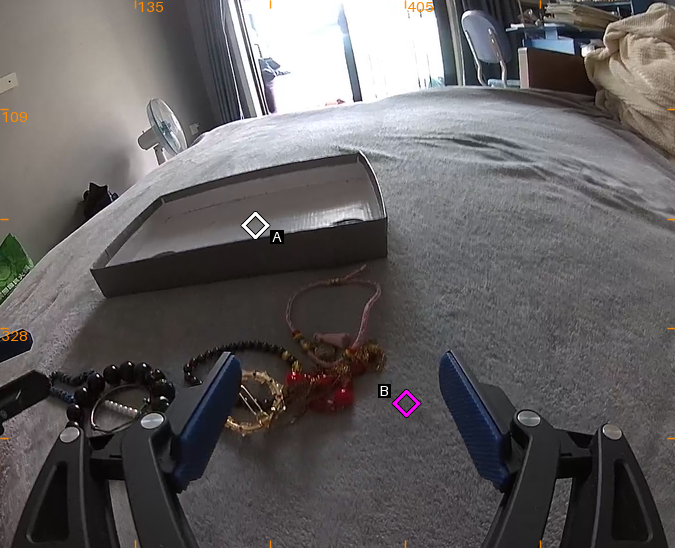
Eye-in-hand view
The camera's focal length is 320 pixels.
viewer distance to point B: 0.145 m
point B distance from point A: 0.258 m
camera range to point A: 0.337 m
